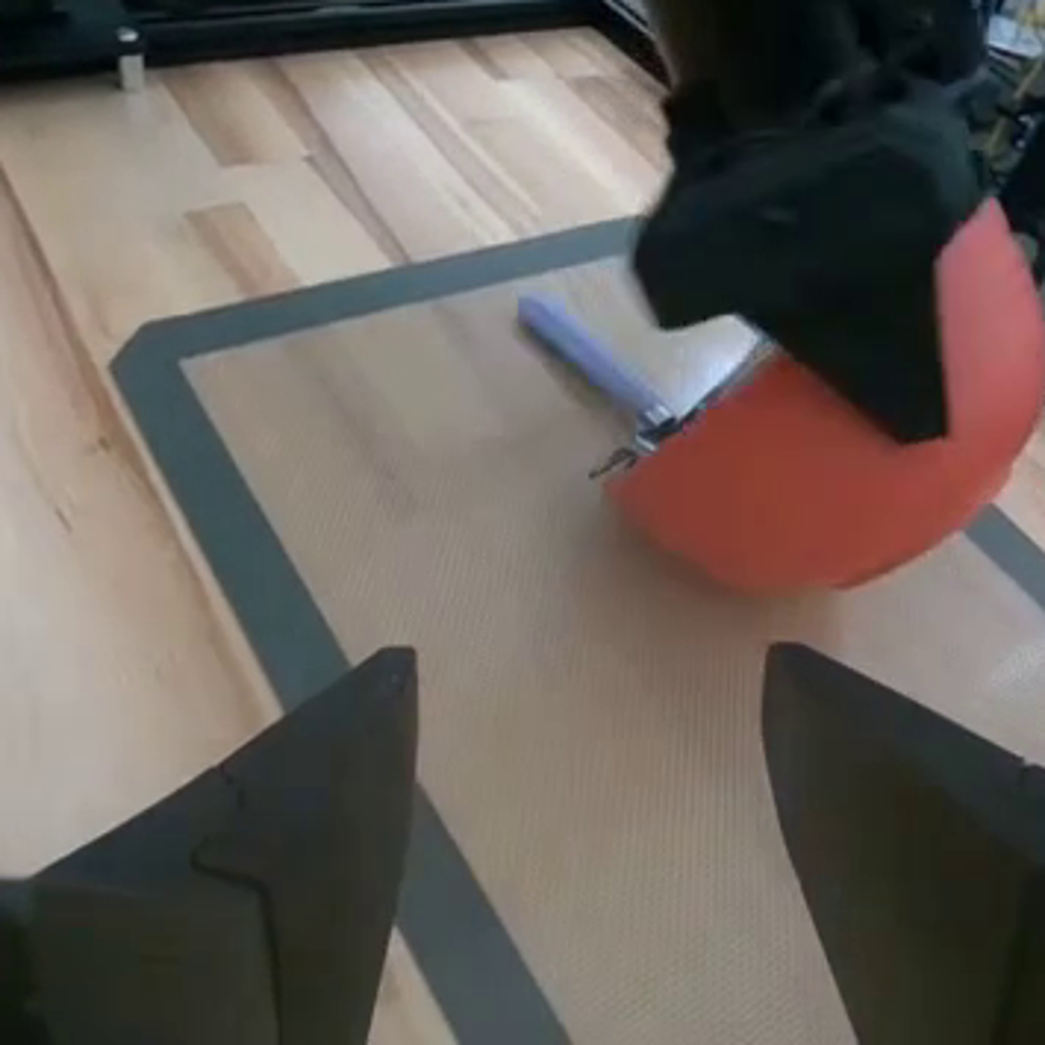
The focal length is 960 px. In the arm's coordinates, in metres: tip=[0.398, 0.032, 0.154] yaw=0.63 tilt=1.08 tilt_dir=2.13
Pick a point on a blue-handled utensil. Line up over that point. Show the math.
Blue-handled utensil: pixel (604, 363)
Spot straight below the gripper: (458, 1041)
Gap right in the image ≈ 0.052 m
Gap up in the image ≈ 0.264 m
Image right, in the arm's axes = (cos(yaw), sin(yaw)) = (cos(0.63), sin(0.63)) = (0.808, 0.589)
Image up, in the arm's axes = (-sin(yaw), cos(yaw)) = (-0.589, 0.808)
Move = gap right × image right + gap up × image up = 0.052 × (0.808, 0.589) + 0.264 × (-0.589, 0.808) = (-0.113, 0.244) m
New position = tip + move = (0.398, 0.032) + (-0.113, 0.244) = (0.285, 0.276) m
Length of the move = √((-0.113)² + 0.244²) = 0.269 m
Lined up before the move (within 0.02 m)? 0.269 ≥ 0.02, so no
